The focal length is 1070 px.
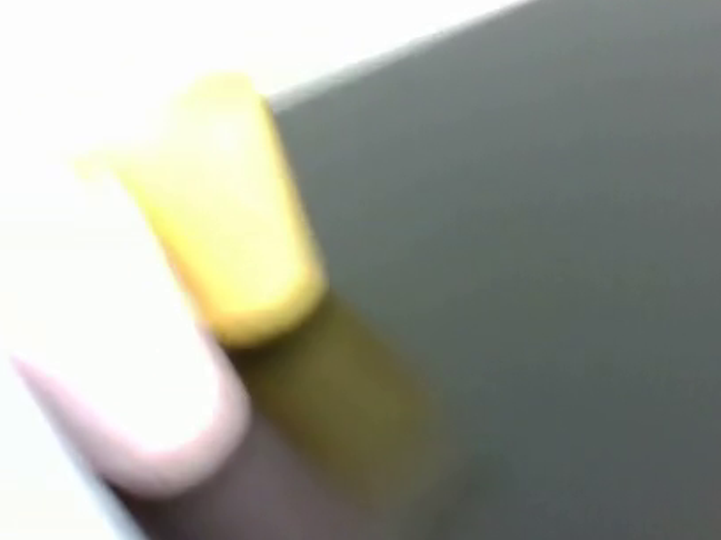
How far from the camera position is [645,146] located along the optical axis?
1.248 ft

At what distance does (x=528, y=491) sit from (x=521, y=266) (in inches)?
3.82

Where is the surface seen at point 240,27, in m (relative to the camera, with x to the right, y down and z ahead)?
(-0.061, -0.123, 0.548)

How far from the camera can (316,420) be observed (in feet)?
1.160

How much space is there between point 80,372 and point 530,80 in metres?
0.223

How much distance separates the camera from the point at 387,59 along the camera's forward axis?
0.536m

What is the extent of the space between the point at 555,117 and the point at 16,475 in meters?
0.240

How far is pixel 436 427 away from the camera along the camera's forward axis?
0.322 meters

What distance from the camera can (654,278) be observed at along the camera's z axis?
0.324 meters

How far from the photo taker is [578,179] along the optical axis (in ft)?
1.260

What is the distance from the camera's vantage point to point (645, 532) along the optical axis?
258mm

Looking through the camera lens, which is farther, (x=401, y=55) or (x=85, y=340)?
(x=401, y=55)

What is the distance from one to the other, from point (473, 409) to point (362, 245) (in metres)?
0.120

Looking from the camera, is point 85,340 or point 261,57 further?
point 261,57

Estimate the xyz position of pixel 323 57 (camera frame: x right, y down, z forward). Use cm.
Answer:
(-1.9, -11.0, 55.5)

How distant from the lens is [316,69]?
557mm

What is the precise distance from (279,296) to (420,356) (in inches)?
2.68

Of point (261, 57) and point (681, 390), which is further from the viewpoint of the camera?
point (261, 57)

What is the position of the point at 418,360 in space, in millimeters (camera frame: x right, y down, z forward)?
(19, 30, 351)

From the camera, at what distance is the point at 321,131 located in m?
0.508

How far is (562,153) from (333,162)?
0.386 ft
